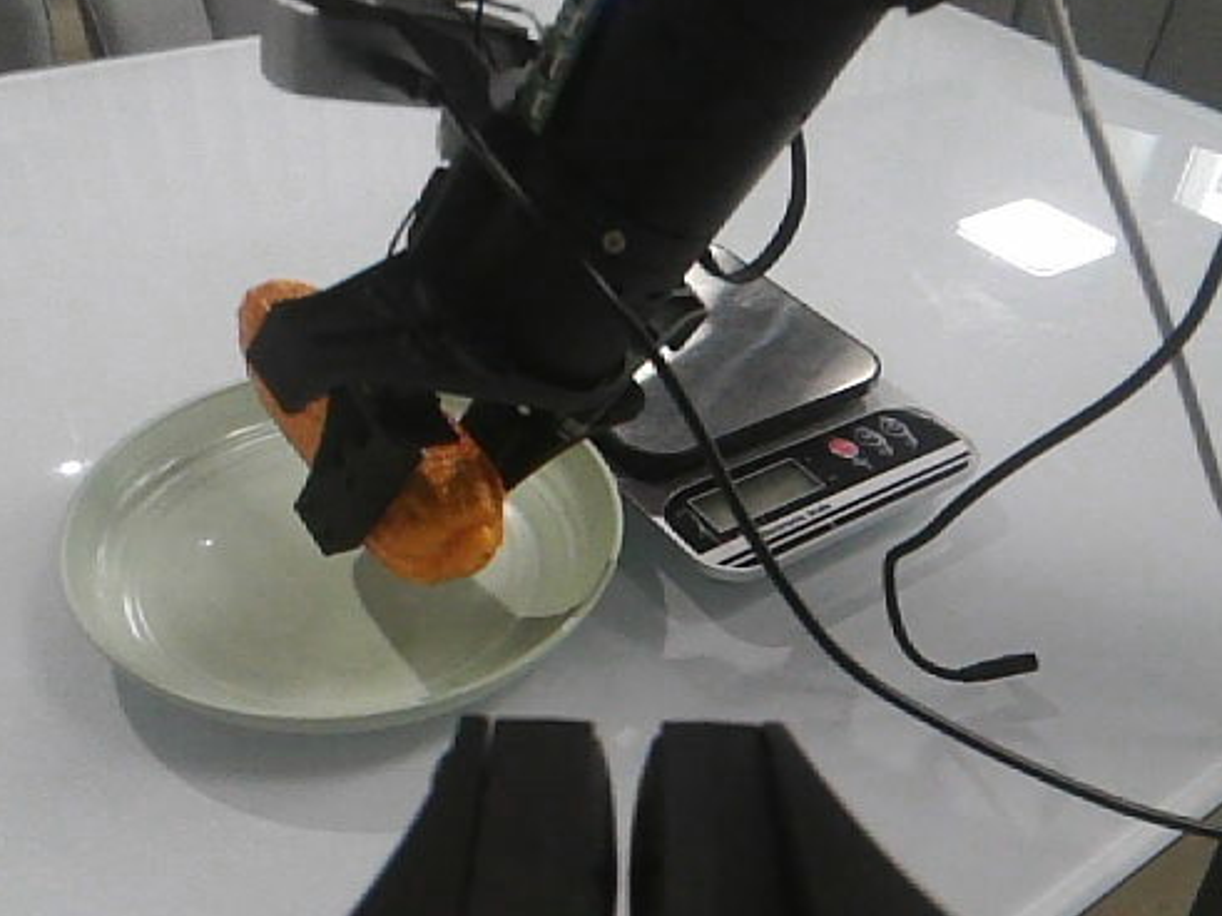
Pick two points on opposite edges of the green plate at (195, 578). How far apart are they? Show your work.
Physical size ≈ 18.2 cm
Opposite edges: (68, 522), (582, 615)
Apparent size = √((582 - 68)² + (615 - 522)²) = 522 px
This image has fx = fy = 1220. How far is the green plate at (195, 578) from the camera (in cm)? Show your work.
Distance from the camera = focal length × physical size / apparent size = 1220 × 18.2 / 522 = 42.5 cm
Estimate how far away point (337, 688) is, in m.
0.405
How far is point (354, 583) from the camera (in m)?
0.444
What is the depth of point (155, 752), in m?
0.391
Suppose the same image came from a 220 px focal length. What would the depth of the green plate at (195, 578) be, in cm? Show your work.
Distance from the camera = focal length × physical size / apparent size = 220 × 18.2 / 522 = 7.7 cm
